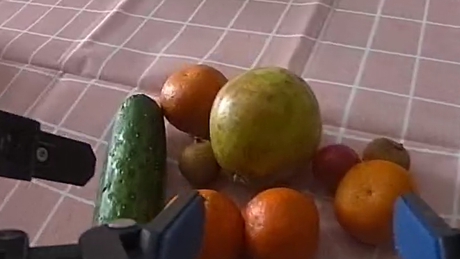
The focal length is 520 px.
- If the large round yellow-green citrus fruit at 264,123 is dragged toward the cucumber, which side of the large round yellow-green citrus fruit at 264,123 trails, left or right?
- right
- Tap the large round yellow-green citrus fruit at 264,123 on its side farthest from the cucumber. Does it scoot left or right as the camera sees it?
- left
